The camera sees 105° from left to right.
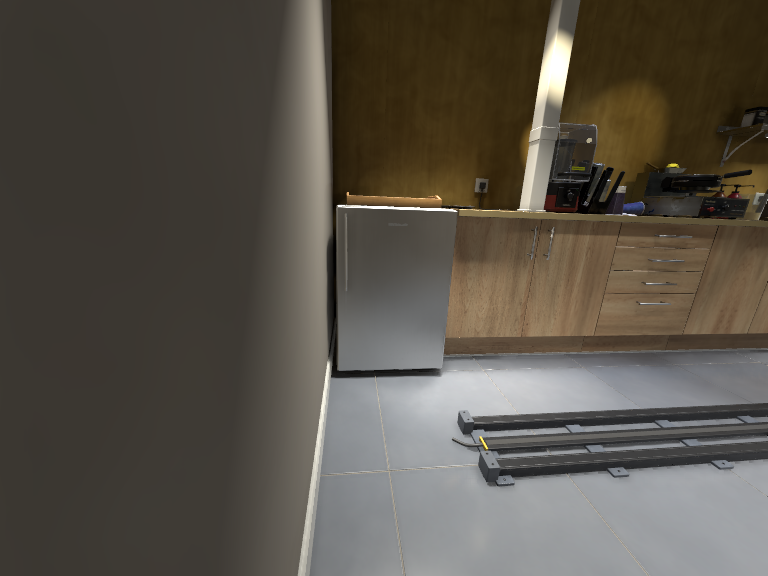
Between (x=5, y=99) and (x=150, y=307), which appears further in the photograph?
(x=150, y=307)

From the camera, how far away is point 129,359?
0.466ft

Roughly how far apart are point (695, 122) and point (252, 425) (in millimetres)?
3020

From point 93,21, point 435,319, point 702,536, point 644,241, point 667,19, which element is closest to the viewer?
point 93,21

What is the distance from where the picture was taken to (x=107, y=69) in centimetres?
12.8

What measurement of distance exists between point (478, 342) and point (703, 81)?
221.8 centimetres

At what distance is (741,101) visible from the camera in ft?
6.448

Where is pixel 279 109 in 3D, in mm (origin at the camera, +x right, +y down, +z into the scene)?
(-155, -264, 441)

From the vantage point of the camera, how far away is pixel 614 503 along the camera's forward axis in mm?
916

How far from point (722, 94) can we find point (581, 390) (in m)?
2.198

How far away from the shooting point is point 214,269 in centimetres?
23.1

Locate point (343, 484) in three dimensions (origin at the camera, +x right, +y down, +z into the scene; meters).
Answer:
(-0.129, 0.624, 0.944)

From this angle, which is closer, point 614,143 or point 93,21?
point 93,21

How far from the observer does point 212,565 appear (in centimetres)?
23.1

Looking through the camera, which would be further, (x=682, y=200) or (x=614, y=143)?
(x=614, y=143)

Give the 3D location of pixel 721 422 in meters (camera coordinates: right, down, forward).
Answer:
(1.471, 0.586, 1.296)

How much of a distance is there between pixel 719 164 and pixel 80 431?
3.264 m

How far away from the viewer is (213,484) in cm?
23.2

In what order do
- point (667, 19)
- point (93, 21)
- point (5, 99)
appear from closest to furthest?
point (5, 99)
point (93, 21)
point (667, 19)

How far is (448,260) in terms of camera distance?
1403 millimetres

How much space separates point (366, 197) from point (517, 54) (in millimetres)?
1323

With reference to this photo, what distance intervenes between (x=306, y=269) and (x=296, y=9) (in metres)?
0.516

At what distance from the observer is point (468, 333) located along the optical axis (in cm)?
167.7
